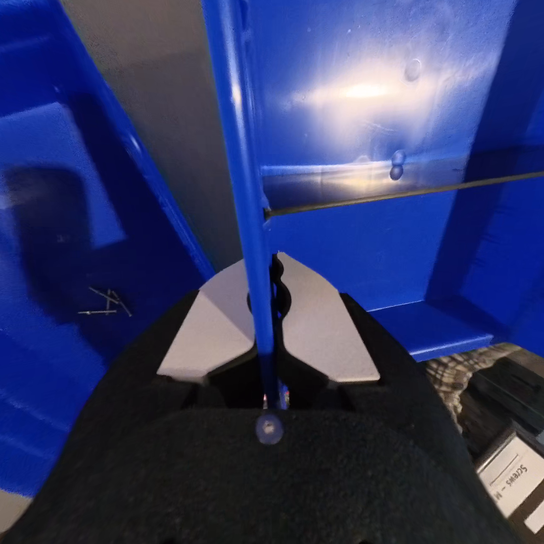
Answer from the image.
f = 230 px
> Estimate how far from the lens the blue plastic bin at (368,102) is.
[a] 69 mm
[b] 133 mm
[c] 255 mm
[b] 133 mm
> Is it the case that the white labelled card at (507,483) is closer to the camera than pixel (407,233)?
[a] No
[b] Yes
[a] No
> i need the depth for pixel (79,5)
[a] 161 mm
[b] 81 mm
[a] 161 mm
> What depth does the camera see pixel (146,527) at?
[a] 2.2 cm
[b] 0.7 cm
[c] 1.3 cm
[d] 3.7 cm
[d] 3.7 cm
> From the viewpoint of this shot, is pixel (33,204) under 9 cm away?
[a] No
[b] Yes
[a] No
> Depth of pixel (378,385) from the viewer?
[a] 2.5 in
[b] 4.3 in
[a] 2.5 in
